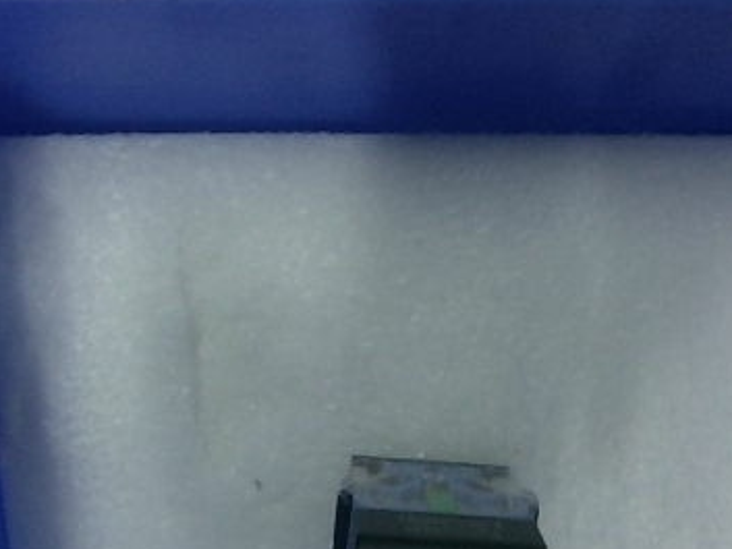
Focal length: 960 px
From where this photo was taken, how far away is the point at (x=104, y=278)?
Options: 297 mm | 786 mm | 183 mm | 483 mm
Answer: 183 mm
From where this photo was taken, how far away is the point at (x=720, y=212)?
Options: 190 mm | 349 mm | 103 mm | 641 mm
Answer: 190 mm
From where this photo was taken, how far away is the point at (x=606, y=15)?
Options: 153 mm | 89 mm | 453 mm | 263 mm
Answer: 153 mm
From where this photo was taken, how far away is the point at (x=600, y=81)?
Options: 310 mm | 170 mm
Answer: 170 mm
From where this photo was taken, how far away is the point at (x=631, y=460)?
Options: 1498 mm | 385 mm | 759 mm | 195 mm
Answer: 195 mm
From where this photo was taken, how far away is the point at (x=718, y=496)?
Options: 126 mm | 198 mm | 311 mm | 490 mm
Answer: 198 mm
